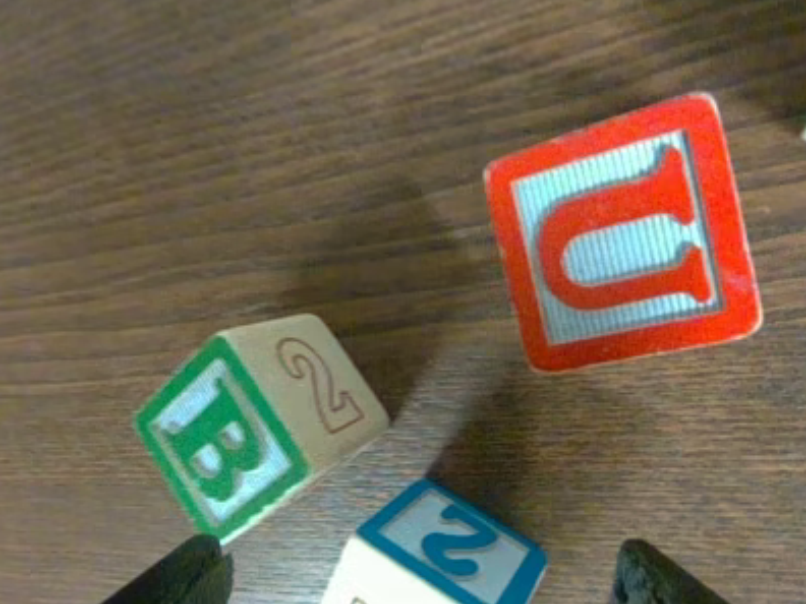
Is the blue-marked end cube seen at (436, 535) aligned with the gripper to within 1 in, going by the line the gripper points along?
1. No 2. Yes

2

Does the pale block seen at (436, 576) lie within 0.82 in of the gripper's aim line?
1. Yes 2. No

1

